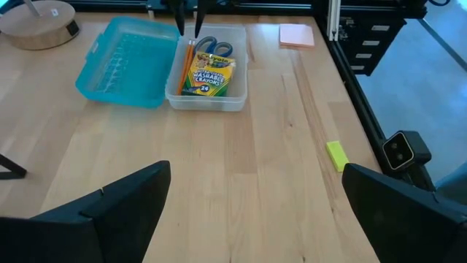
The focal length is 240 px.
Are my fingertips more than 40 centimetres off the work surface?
No.
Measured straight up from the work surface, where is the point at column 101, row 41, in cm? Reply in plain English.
The point at column 101, row 41 is 5.2 centimetres above the work surface.
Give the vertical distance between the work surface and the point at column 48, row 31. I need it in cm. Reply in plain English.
Relative to the work surface, the height of the point at column 48, row 31 is 3.1 centimetres.
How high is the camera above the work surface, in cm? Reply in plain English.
The camera is 30.6 centimetres above the work surface.
